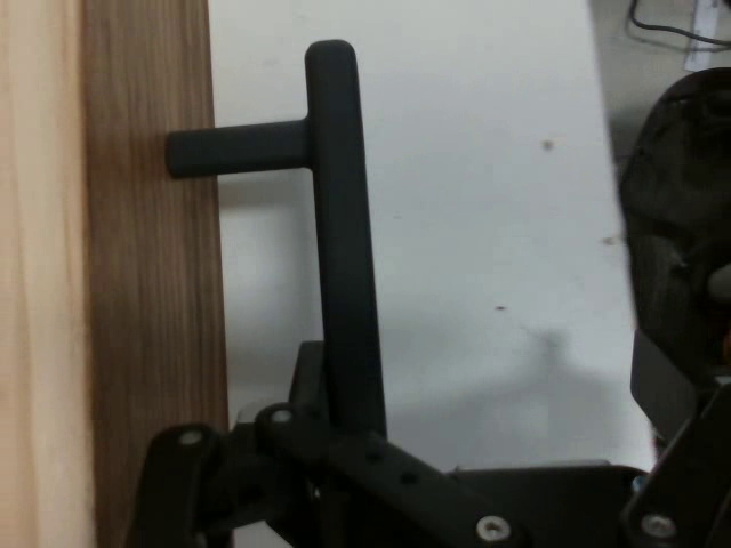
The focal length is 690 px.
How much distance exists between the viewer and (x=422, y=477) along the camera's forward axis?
0.106 meters

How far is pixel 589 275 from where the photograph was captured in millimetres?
246

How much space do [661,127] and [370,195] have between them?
1.587ft

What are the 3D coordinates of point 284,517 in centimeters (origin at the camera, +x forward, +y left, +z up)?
(12.9, 1.5, -4.5)

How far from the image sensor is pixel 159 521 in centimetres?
10.3

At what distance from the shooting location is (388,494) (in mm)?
103

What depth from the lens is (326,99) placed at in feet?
0.629

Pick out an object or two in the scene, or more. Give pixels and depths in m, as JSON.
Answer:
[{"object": "handle", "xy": [344, 252], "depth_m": 0.184}]

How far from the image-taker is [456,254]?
25.1 centimetres

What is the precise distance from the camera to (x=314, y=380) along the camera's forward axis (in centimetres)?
16.1

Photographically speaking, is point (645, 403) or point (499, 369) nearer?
point (645, 403)

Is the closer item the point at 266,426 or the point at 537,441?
the point at 266,426

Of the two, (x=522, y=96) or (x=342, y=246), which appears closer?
(x=342, y=246)

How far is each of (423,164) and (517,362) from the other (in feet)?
0.262

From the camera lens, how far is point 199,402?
0.210 metres

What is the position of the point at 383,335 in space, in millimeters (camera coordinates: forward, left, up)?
(249, -6, -22)

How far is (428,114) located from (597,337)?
0.102 metres

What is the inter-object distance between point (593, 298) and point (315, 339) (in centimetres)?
10.0
